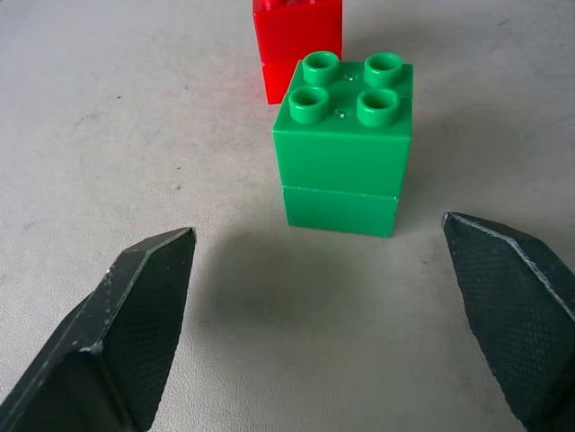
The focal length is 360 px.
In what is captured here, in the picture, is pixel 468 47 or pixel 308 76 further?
pixel 468 47

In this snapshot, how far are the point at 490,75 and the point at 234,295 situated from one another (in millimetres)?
137

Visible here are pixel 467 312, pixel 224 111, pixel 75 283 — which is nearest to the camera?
pixel 467 312

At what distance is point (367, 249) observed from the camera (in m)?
0.10

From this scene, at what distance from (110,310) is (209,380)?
0.04m

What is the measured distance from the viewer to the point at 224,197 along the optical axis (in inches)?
4.86

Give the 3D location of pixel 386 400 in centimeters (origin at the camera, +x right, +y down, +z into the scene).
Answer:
(2.3, 4.2, 8.1)

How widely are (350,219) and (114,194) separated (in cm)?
8.7

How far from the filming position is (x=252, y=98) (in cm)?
15.2

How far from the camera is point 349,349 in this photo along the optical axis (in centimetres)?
8.9

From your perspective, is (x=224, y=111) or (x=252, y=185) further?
(x=224, y=111)

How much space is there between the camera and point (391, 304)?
0.10m

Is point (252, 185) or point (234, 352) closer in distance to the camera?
point (234, 352)

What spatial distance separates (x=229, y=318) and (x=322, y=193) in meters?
0.04

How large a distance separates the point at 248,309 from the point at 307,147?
0.153 ft

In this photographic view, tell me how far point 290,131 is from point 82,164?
0.10 meters

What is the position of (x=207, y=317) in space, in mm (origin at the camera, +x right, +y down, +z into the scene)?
(-22, 27, 97)

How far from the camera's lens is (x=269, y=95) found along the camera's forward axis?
0.14 m

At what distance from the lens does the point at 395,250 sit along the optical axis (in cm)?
10.4

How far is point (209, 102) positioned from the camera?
155mm

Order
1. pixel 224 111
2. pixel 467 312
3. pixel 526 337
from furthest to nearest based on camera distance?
1. pixel 224 111
2. pixel 467 312
3. pixel 526 337

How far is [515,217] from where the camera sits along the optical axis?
0.10m

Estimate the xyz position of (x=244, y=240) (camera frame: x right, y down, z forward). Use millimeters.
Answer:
(-13, 7, 111)
